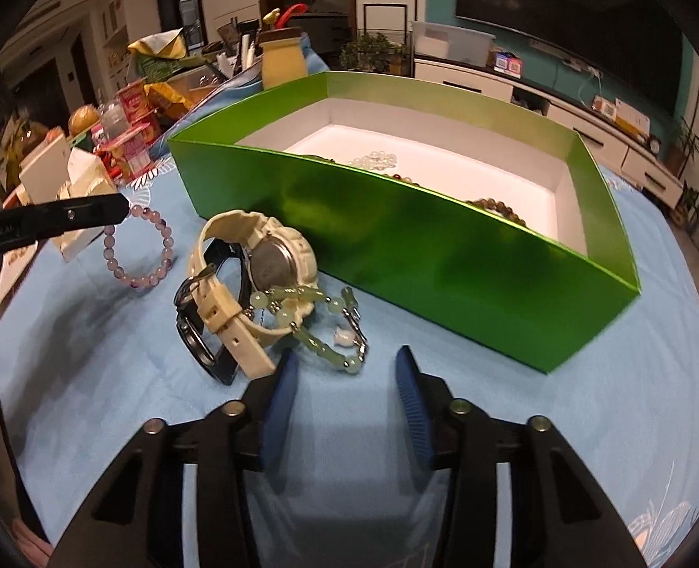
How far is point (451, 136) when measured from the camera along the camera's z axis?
24.2 cm

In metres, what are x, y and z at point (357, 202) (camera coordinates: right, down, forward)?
(0.003, -0.032, 0.109)

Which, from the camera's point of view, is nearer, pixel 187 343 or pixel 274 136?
pixel 187 343

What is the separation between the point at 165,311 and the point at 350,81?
0.927ft

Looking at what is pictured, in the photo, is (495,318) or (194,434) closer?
(194,434)

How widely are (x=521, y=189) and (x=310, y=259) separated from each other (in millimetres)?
214

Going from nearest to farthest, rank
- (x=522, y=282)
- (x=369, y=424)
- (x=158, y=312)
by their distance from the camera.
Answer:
(x=522, y=282) → (x=369, y=424) → (x=158, y=312)

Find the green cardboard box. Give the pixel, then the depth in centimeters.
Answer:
(443, 242), 10.0 centimeters

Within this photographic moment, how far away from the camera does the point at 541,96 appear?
1.07 m

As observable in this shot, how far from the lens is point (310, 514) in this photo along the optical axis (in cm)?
8.6

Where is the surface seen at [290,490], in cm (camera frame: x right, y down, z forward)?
(-2.5, 8.7, 9.3)

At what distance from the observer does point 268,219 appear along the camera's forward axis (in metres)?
0.14

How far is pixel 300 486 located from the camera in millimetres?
94

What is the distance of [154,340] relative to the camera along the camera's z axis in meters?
0.14

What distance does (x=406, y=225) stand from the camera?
104mm

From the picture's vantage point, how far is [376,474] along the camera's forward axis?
0.318ft

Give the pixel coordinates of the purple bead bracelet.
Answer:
(138,249)

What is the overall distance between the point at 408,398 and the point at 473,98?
256 millimetres

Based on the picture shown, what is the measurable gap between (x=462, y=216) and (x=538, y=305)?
0.05m
